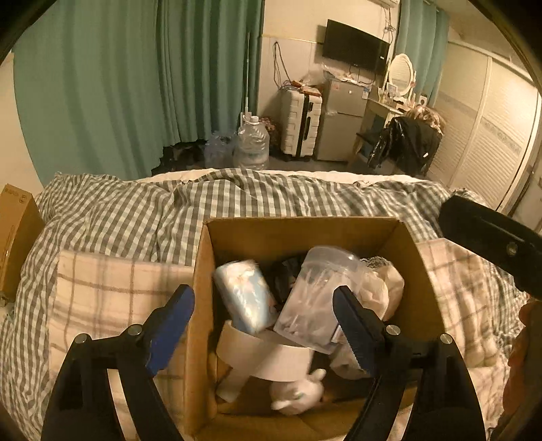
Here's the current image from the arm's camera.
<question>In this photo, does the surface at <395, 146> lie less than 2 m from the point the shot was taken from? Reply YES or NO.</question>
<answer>YES</answer>
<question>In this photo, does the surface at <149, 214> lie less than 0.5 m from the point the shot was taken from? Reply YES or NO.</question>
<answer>YES</answer>
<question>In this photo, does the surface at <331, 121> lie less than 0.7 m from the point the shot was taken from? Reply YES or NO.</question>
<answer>NO</answer>
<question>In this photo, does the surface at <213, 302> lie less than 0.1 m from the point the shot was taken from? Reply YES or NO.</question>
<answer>NO</answer>
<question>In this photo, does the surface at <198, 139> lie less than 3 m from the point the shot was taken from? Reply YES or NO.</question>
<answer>YES</answer>
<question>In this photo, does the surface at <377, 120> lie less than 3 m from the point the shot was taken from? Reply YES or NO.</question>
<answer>YES</answer>
